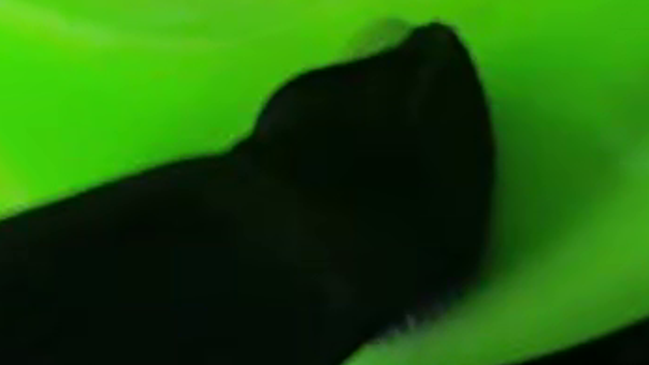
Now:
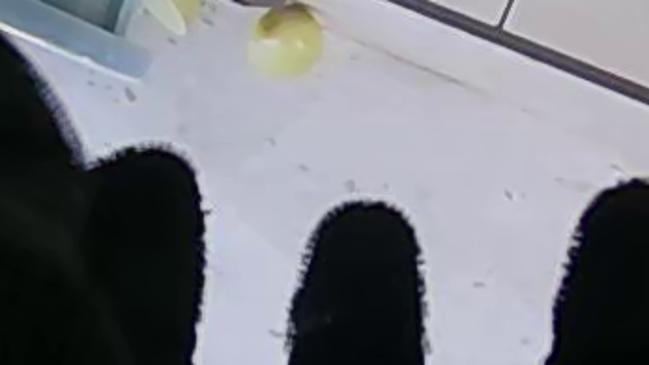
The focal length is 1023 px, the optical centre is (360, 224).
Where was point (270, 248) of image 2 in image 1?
out of view
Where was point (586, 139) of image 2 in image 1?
out of view
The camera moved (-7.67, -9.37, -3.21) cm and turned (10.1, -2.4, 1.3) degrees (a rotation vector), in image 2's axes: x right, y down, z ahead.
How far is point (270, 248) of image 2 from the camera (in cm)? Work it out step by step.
Match in image 1: out of view, so can't triangulate
Estimated depth ≈ 60.3 cm
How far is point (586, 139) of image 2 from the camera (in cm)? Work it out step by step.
Match in image 1: out of view, so can't triangulate
Estimated depth ≈ 57.3 cm
